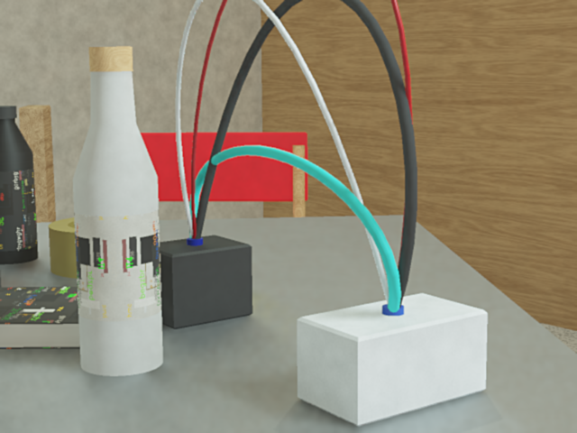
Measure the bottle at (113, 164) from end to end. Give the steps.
Actual span ≈ 23.1 cm
Opposite edges: (110, 47), (121, 375)
Span in the image = √((121 − 110)² + (375 − 47)²) = 328 px
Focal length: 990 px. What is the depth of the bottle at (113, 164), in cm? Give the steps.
Distance from the camera = focal length × actual span ÷ span in the image = 990 × 23.1 ÷ 328 = 69.7 cm
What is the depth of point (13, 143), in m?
1.08
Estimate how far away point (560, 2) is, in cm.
360.1
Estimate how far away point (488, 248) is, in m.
3.98
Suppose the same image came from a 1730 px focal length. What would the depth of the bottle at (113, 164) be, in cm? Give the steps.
Distance from the camera = focal length × actual span ÷ span in the image = 1730 × 23.1 ÷ 328 = 121.8 cm
